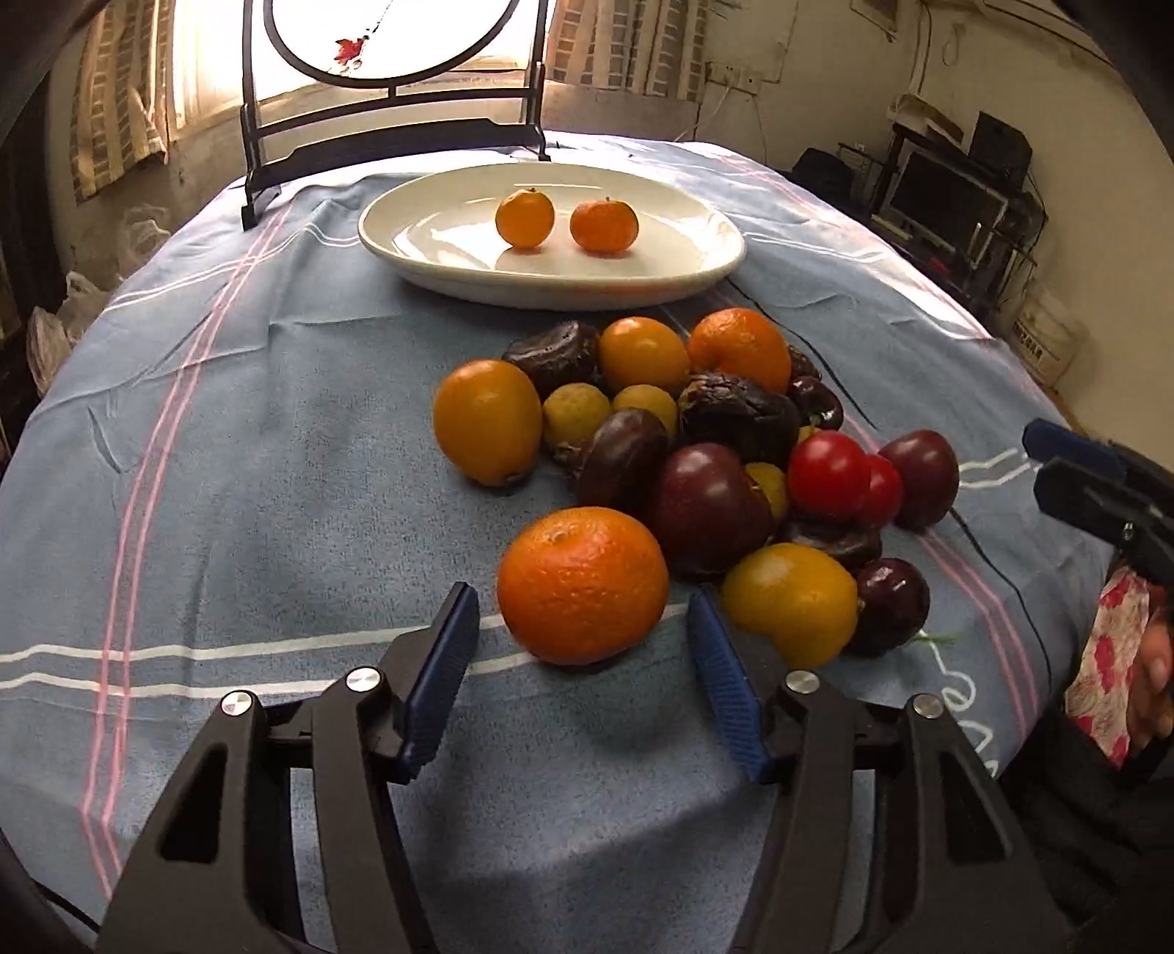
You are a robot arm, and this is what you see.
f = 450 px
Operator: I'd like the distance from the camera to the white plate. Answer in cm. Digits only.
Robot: 20.1
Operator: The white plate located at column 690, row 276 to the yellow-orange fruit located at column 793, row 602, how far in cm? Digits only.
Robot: 16.6
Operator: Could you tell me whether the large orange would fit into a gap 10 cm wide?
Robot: Yes
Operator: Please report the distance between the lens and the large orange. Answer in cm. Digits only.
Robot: 9.8
